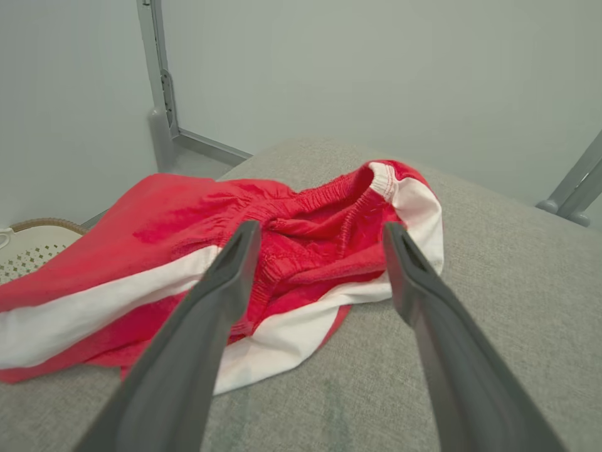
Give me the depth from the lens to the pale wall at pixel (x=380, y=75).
roughly 607 mm

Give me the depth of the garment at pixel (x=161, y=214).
roughly 196 mm

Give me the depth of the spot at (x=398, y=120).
roughly 645 mm

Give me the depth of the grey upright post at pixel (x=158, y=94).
roughly 630 mm

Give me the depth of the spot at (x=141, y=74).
roughly 557 mm

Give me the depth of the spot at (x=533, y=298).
roughly 228 mm

